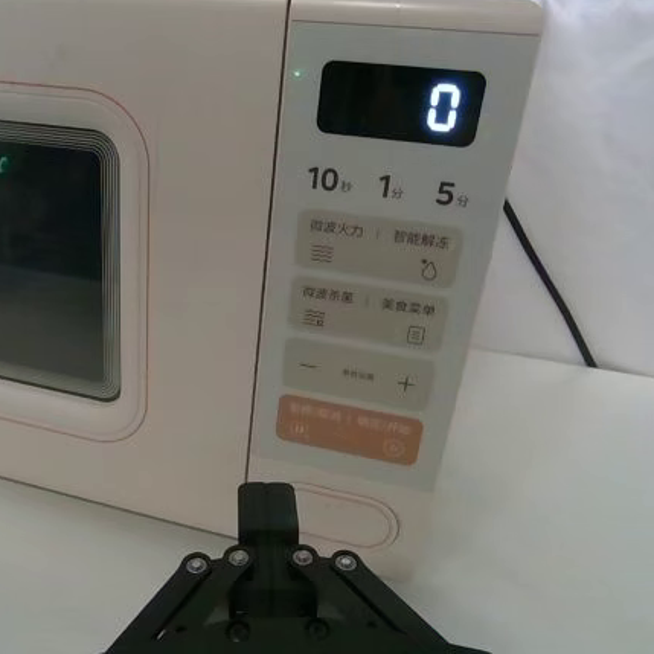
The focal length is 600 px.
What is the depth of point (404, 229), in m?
0.21
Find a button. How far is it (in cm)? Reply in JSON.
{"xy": [351, 519], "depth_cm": 26.4}
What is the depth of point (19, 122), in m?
0.24
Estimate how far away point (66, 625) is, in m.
0.26
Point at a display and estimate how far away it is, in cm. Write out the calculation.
Position in the image: (403, 104)
Edges: (319, 94), (481, 110)
Span in the image = √((481 − 319)² + (110 − 94)²) = 163 px
Physical span ≈ 5.3 cm
Depth = focal length × physical span ÷ span in the image = 600 × 5.3 ÷ 163 = 19.5 cm
